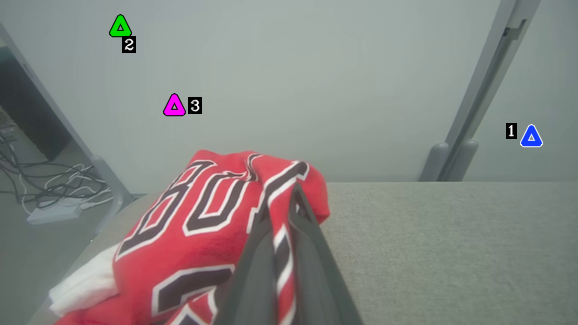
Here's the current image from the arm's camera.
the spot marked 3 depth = 20.2 in
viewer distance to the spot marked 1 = 20.0 in
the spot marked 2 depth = 16.0 in
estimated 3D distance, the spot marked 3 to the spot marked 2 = 6.8 in
